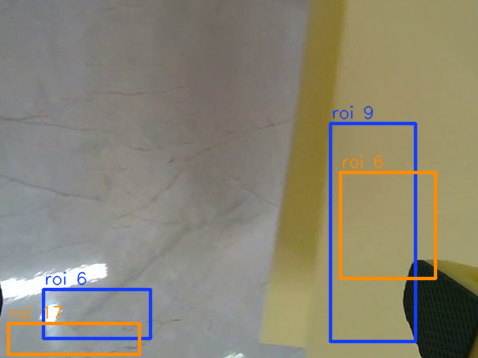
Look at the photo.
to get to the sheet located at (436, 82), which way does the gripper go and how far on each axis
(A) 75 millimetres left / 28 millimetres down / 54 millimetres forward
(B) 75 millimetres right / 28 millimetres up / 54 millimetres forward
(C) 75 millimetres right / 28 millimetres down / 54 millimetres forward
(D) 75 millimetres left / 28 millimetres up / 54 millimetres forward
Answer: B
